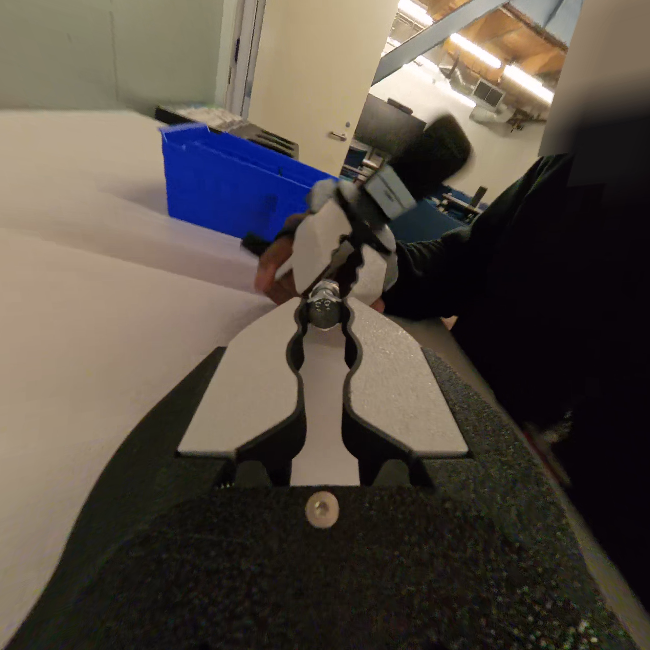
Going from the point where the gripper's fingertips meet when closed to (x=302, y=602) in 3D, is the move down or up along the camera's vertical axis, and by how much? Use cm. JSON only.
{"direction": "down", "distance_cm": 5.0}

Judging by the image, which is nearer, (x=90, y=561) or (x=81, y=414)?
(x=90, y=561)

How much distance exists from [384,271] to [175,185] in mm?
304

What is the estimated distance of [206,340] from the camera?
22.5 cm

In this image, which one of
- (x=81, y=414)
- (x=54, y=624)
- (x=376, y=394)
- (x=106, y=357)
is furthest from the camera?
(x=106, y=357)

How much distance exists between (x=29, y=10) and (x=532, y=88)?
600.7cm

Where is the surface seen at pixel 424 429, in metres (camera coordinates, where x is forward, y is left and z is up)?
(0.069, -0.025, -0.027)

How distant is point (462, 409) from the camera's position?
0.244 feet

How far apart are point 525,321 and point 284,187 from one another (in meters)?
0.324

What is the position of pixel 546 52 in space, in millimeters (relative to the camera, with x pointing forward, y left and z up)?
(3712, -3021, 3703)

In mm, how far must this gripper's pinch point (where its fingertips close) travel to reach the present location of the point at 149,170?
534

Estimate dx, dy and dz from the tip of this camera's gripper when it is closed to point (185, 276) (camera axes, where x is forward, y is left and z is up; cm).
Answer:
(13.8, 14.5, 4.1)

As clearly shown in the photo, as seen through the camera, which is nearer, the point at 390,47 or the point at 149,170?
the point at 149,170

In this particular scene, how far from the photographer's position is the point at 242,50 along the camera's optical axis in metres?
2.139

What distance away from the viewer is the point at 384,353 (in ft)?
0.309

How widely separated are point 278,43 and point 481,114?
466.4 centimetres

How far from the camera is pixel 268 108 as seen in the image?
2307mm

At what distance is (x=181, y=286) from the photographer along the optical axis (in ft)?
0.877

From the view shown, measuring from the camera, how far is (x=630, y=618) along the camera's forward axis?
17.7cm

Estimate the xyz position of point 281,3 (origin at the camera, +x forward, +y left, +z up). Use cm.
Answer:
(196.7, 31.6, 231.6)

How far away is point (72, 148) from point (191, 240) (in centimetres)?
31.1

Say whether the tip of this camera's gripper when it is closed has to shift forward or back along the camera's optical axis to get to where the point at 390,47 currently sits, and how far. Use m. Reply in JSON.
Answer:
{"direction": "forward", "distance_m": 4.189}

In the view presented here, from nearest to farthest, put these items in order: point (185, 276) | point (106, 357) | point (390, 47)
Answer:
1. point (106, 357)
2. point (185, 276)
3. point (390, 47)

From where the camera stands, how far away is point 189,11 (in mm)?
1017

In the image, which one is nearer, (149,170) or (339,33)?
(149,170)

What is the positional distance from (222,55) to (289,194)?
176.9 centimetres

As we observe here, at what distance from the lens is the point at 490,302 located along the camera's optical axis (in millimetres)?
350
